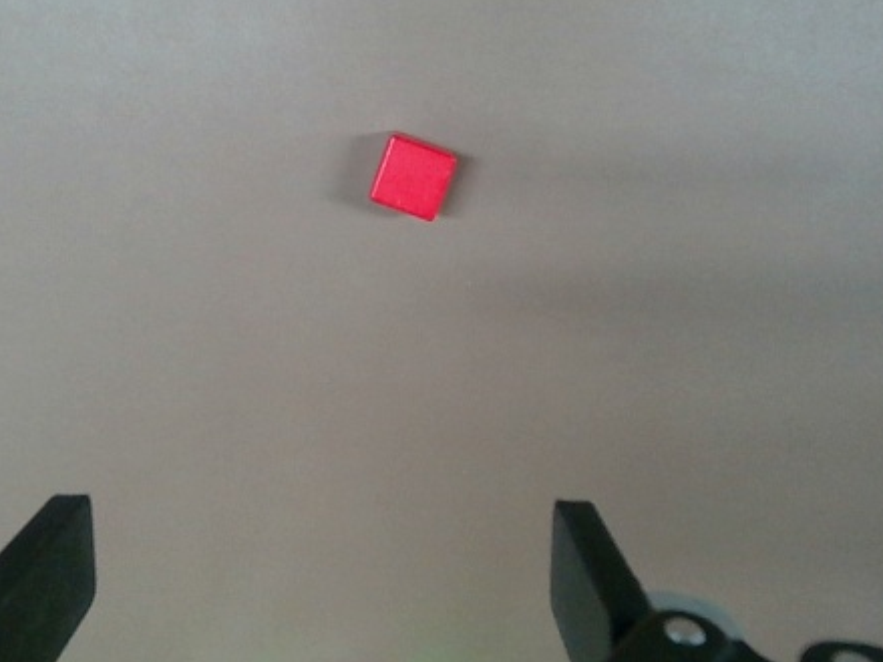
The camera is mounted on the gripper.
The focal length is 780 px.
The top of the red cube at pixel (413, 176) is forty-nine millimetres above the table.
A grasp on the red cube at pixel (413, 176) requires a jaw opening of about fifty-two millimetres.
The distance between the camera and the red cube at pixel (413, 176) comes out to five hundred sixty-one millimetres.
